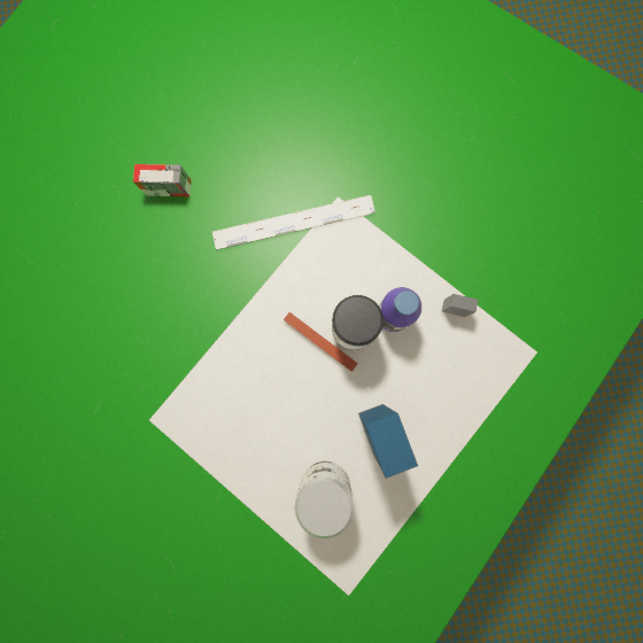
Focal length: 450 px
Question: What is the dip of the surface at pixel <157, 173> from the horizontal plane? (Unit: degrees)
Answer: about 0°

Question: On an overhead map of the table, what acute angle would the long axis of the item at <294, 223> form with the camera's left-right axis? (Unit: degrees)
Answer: about 13°

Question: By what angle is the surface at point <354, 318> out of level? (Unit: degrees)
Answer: about 0°

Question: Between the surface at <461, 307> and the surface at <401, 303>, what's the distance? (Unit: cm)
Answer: about 11.6 cm

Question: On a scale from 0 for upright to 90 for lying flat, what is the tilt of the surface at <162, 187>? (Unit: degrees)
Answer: about 1°

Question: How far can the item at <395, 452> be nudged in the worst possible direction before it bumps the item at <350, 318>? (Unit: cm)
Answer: about 8.9 cm

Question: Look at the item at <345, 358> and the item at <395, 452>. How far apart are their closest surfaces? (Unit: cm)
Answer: about 6.1 cm

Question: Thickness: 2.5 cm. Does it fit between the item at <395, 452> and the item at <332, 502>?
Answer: yes

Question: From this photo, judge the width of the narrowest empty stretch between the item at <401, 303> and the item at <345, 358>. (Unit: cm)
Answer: about 6.7 cm

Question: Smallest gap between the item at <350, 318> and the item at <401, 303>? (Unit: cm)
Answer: about 0.6 cm

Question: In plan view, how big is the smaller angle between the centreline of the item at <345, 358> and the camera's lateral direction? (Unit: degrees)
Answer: about 37°

